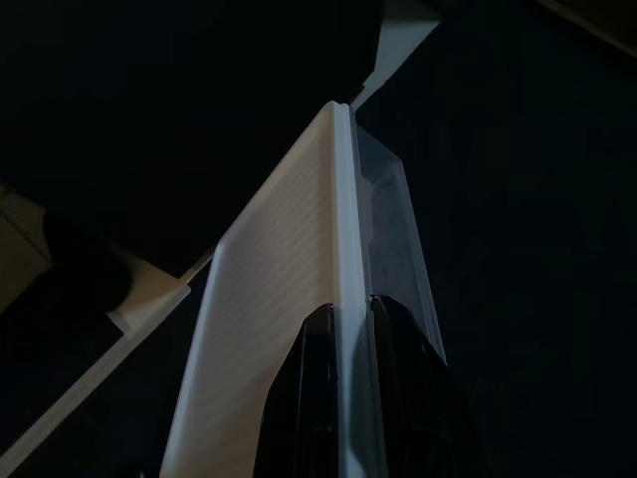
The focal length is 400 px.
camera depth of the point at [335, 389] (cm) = 8.1
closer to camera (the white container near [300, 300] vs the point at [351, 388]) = point at [351, 388]
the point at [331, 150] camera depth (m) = 0.180
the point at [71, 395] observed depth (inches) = 25.4
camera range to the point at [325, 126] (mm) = 203
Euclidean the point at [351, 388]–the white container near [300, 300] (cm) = 7.3
